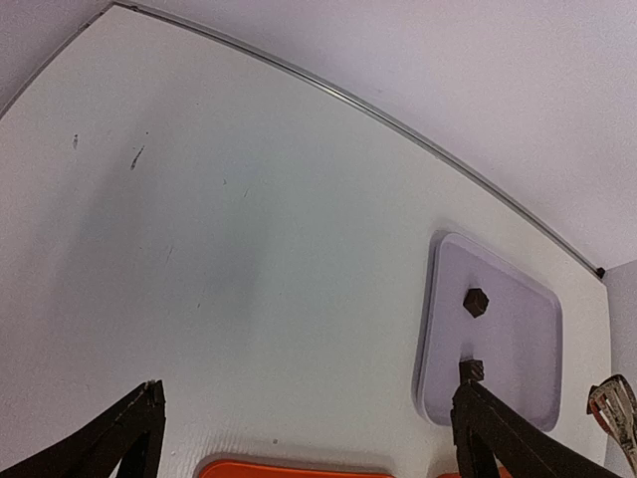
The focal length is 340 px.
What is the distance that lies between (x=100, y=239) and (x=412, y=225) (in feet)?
1.02

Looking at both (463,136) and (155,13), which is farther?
(463,136)

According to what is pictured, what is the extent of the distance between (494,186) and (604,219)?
29.0cm

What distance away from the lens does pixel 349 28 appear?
349 millimetres

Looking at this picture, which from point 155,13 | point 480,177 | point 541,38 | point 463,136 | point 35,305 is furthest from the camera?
point 480,177

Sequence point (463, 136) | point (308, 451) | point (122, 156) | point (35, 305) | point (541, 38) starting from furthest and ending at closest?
point (463, 136) > point (541, 38) > point (122, 156) > point (308, 451) > point (35, 305)

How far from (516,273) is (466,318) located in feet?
0.45

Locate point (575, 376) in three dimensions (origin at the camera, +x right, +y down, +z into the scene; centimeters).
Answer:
(47.0, 25.3, 43.1)

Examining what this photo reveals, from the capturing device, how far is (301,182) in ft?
1.07

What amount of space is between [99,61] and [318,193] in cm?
27.7

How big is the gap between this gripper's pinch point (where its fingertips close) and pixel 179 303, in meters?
0.18

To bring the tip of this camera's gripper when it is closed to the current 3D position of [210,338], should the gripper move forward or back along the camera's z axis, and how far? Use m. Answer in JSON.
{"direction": "forward", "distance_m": 0.148}

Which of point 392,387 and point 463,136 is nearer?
point 392,387

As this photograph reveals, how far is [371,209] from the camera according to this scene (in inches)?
13.83

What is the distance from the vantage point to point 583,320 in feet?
1.63

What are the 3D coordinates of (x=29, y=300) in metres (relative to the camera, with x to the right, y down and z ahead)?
(-0.208, 0.050, 0.190)

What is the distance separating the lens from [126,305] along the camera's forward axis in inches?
8.77

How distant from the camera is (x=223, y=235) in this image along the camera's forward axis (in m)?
0.28

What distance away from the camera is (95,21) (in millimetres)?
292

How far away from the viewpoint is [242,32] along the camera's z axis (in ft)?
1.22

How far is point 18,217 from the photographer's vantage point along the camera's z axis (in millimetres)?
204

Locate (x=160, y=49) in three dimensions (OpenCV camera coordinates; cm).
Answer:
(-16.5, -20.5, 31.5)

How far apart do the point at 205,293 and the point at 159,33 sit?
0.30m

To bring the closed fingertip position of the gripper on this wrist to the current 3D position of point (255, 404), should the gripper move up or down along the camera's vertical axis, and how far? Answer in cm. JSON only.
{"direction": "down", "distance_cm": 7.9}

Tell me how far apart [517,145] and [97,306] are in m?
0.55

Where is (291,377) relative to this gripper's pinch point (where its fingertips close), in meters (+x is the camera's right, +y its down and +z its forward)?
(-0.014, 0.063, 0.162)

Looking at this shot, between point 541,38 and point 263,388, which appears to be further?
point 541,38
